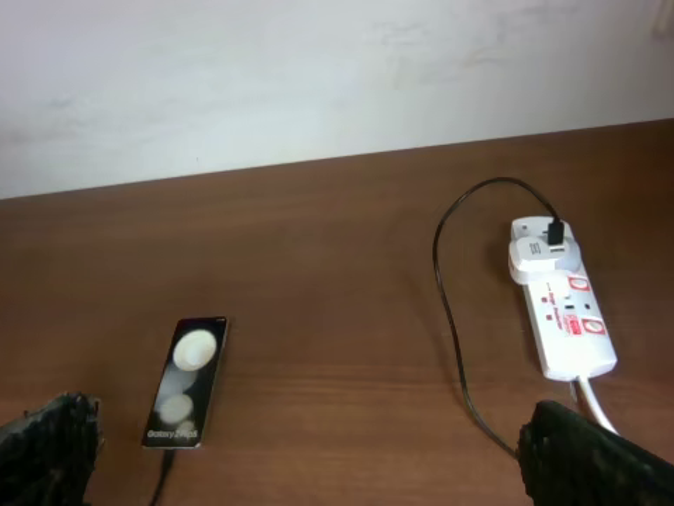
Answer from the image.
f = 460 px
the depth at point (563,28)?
607 mm.
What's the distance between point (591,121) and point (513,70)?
160 mm.
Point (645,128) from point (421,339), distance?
490 mm.
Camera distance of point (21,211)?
836 mm.
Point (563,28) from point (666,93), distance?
195 mm.
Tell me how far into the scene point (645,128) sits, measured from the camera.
695 mm.
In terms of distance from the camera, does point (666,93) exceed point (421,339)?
Yes.
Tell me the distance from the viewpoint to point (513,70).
653 mm.
